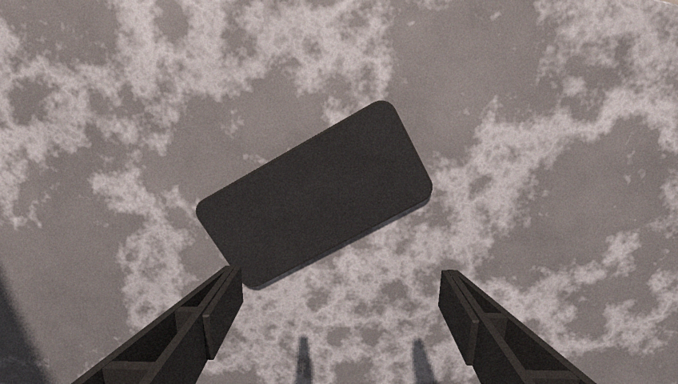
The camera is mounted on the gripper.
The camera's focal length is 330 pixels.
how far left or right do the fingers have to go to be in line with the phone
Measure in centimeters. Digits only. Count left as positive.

1.8

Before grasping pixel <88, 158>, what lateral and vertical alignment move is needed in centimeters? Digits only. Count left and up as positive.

(18.2, 3.3)

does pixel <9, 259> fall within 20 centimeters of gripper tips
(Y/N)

N

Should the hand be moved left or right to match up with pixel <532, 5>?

right

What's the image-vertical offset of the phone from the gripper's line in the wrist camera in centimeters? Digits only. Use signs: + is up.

0.9

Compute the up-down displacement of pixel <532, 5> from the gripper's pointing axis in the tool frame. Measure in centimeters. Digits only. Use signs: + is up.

13.1

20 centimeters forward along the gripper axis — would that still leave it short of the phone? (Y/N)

N

